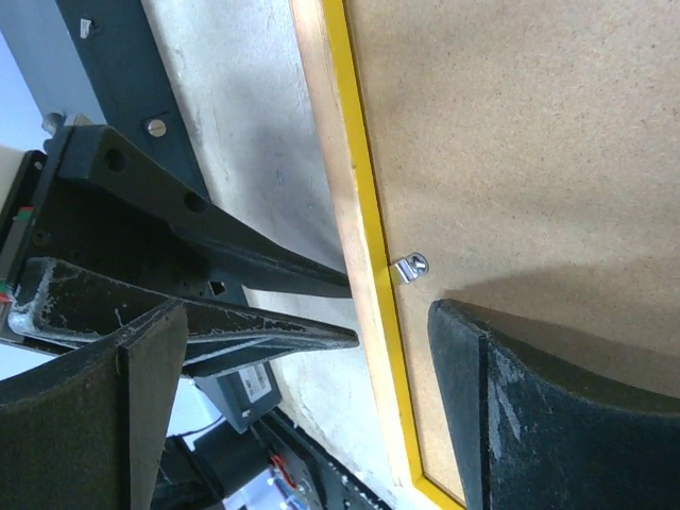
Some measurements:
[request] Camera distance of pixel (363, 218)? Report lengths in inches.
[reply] Maybe 6.0 inches.
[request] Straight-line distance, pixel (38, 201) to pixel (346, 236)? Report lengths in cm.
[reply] They're about 10.0 centimetres apart.
